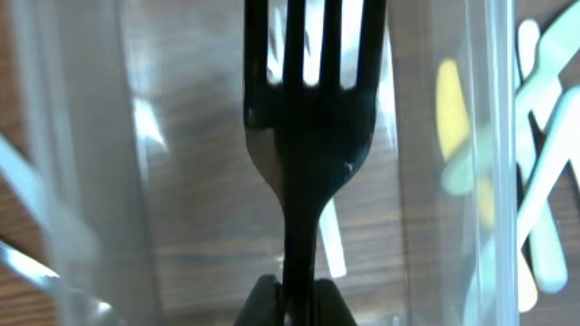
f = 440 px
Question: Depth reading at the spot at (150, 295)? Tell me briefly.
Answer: About 28.2 cm from the camera.

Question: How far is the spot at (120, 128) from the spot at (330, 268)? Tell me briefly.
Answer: About 15.9 cm apart.

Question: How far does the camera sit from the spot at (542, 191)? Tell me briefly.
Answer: The spot at (542, 191) sits about 27.7 cm away.

